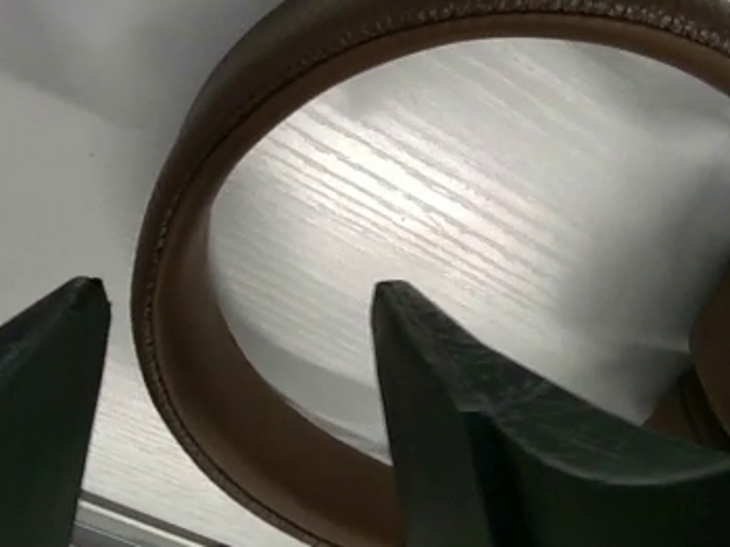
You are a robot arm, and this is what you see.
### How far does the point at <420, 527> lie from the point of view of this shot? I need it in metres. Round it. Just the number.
0.11

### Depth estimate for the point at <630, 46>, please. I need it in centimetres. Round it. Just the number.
13

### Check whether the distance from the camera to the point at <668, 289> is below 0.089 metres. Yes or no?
no

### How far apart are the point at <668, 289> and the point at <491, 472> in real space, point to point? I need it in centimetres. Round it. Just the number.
15

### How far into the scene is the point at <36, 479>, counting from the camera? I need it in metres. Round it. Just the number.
0.11

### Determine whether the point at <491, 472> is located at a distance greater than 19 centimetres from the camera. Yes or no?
no

